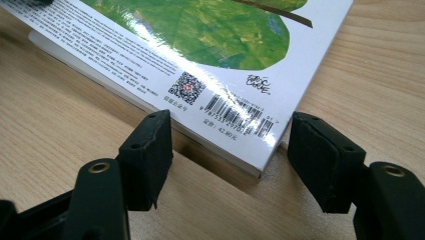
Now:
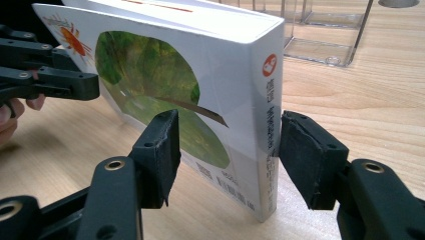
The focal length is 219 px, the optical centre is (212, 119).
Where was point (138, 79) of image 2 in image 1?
out of view
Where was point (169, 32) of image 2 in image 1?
out of view
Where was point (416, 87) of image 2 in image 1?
out of view
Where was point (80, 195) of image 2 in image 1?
on the gripper
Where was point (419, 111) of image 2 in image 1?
out of view
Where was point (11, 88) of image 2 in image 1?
moved
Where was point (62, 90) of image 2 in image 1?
moved
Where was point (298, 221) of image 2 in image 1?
hidden
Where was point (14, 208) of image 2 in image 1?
on the gripper
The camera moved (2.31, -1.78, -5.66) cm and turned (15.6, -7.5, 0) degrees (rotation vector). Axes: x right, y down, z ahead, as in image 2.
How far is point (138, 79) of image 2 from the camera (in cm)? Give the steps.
In image 1: out of view, so can't triangulate
Depth by eye ≈ 13.5 cm
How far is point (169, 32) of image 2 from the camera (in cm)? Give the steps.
In image 1: out of view, so can't triangulate
Depth by eye ≈ 7.8 cm
